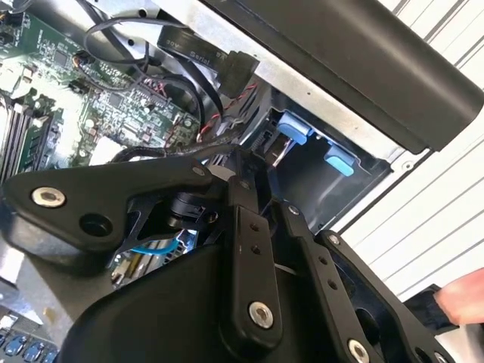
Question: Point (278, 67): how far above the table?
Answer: 15.9cm

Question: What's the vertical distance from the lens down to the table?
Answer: 29.1cm

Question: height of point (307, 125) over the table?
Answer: 14.3cm

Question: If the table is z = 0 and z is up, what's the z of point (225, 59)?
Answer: 18.9cm

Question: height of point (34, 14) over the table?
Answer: 0.0cm

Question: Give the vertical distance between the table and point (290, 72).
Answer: 15.9cm

